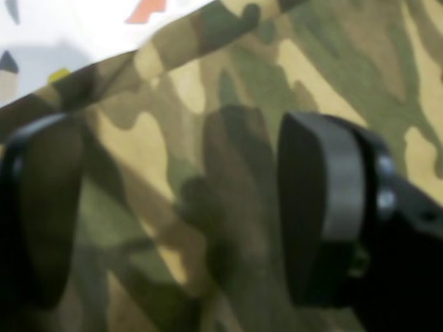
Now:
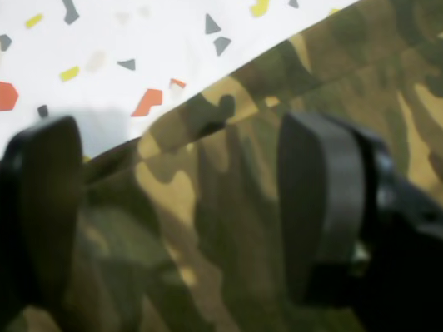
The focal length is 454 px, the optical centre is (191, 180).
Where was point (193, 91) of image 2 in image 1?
out of view
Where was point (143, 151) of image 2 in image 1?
[141, 67]
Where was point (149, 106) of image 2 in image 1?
[149, 12]
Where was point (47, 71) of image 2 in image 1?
out of view
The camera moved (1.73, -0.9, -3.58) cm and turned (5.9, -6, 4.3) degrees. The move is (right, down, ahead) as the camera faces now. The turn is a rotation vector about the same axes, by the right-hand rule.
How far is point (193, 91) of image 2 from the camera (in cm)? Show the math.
Match in image 1: out of view, so can't triangulate
Depth ≈ 19.7 cm
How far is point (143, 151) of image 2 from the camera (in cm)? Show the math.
Match in image 1: (141, 67)
Lens distortion: small
Without the rotation = (141, 67) rotated by (-5.9, 6, -4.3) degrees = (183, 118)
Shift in x = 183 - 143 = 40 px
Pixels from centre = 183 - 191 = -8 px
Depth = (focal length × move right - pixels from centre × move ahead) / shift = (454 × 1.73 - (-8) × (-3.58)) / 40 = (785.42 - 28.64) / 40 = 756.78 / 40 = 18.9 cm
